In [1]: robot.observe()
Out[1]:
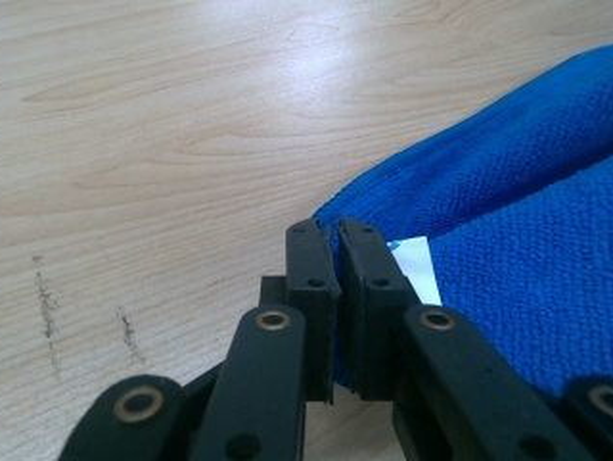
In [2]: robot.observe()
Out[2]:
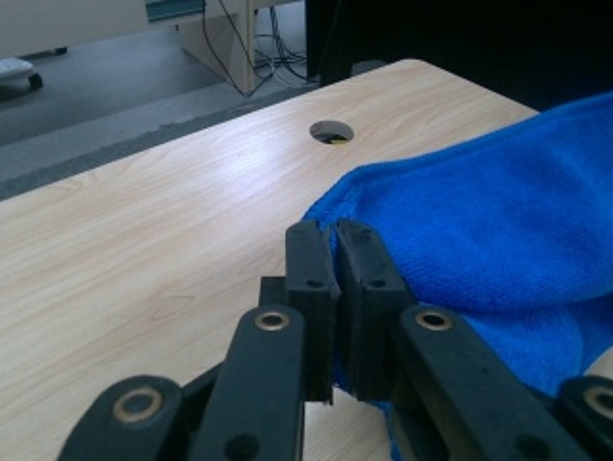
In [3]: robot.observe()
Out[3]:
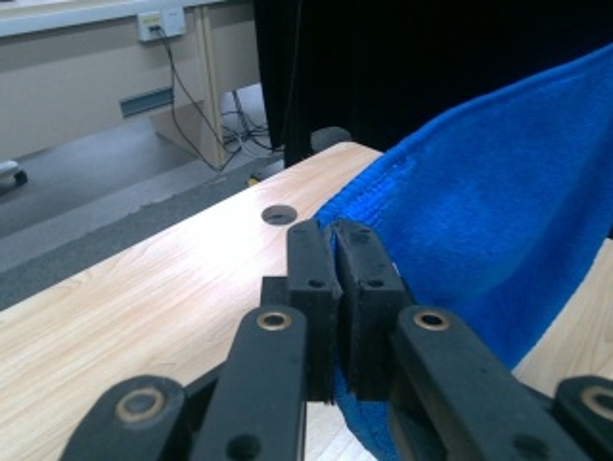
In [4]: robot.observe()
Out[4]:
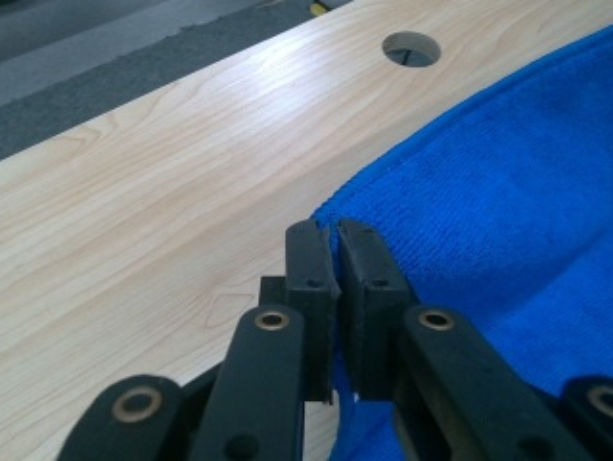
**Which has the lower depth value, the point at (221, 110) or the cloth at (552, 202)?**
The cloth at (552, 202), by the look of it.

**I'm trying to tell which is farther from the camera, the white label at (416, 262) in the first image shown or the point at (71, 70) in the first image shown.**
It would be the point at (71, 70) in the first image shown.

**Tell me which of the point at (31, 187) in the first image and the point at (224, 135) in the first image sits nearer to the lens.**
Pretty sure it's the point at (31, 187) in the first image.

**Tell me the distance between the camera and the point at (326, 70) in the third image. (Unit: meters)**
Somewhere near 1.660 meters.

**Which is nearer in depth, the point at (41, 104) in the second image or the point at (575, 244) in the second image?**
The point at (575, 244) in the second image, it seems.

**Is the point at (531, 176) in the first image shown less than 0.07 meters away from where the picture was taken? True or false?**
false

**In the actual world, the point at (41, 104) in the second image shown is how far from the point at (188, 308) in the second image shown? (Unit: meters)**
Looks like 1.655 meters.

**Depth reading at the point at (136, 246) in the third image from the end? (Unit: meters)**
That's 0.322 meters.

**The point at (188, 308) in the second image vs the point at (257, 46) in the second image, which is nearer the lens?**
I'd say the point at (188, 308) in the second image.

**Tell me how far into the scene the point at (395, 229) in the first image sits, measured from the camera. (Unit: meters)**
Estimated at 0.139 meters.

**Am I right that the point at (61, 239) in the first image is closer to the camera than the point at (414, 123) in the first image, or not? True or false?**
true

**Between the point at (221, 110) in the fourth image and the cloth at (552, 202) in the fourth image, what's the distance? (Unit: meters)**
Roughly 0.223 meters.

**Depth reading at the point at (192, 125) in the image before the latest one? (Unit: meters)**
Roughly 1.856 meters.

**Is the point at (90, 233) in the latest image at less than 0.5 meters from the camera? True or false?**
true

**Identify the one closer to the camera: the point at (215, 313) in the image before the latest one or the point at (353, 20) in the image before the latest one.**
The point at (215, 313) in the image before the latest one is closer.

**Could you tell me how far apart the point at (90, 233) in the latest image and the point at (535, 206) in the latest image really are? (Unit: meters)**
That's roughly 0.244 meters.

